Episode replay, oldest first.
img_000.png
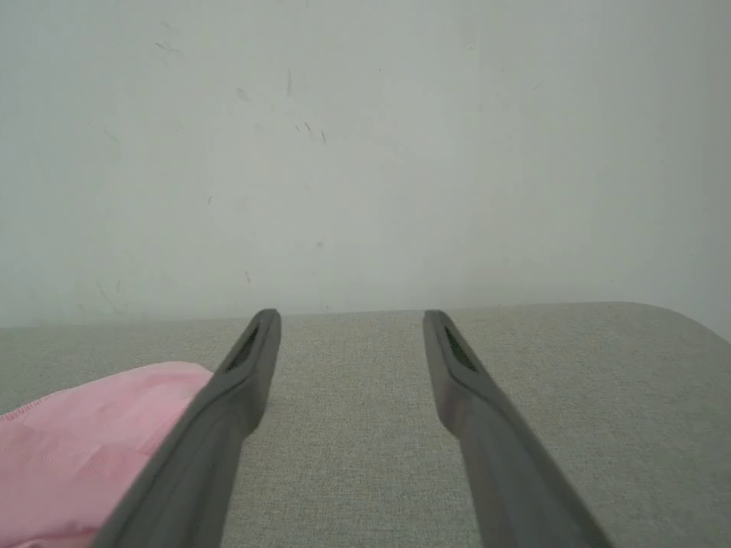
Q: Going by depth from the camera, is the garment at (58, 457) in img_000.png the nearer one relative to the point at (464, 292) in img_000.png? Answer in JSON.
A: {"answer": true}
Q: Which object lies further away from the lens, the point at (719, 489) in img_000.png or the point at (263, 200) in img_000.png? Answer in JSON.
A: {"answer": "point at (263, 200) in img_000.png"}
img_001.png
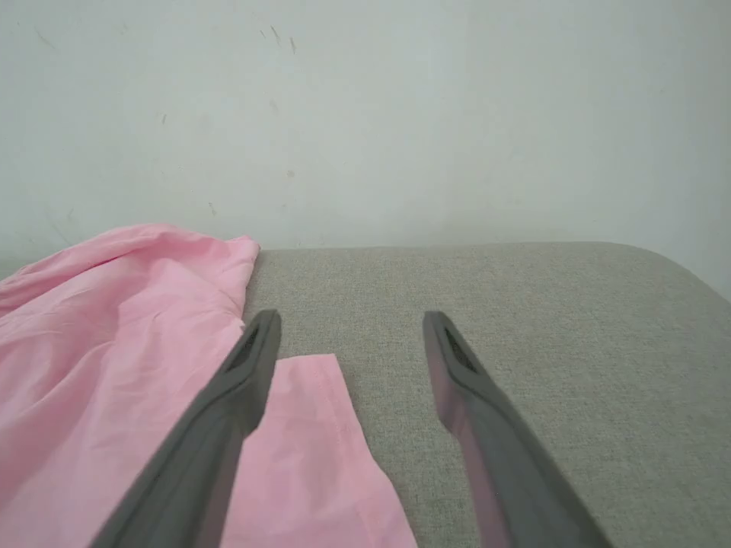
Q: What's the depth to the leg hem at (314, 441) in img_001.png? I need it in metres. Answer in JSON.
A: {"answer_m": 0.200}
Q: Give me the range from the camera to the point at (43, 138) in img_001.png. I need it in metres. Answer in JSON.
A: {"answer_m": 0.488}
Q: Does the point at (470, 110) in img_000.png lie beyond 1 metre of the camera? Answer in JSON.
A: {"answer": false}
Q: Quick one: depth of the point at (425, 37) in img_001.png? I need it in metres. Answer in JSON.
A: {"answer_m": 0.426}
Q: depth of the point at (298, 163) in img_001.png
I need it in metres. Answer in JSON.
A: {"answer_m": 0.512}
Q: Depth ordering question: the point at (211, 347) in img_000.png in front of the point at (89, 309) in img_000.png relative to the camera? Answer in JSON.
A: {"answer": true}
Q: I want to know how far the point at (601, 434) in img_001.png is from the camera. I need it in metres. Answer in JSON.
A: {"answer_m": 0.222}
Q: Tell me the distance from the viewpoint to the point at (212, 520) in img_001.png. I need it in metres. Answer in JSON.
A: {"answer_m": 0.062}
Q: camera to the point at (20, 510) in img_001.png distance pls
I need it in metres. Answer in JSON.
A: {"answer_m": 0.171}
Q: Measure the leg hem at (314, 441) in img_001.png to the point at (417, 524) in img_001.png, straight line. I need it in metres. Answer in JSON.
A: {"answer_m": 0.064}
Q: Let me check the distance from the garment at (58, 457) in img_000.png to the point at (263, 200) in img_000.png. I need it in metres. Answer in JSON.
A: {"answer_m": 0.400}
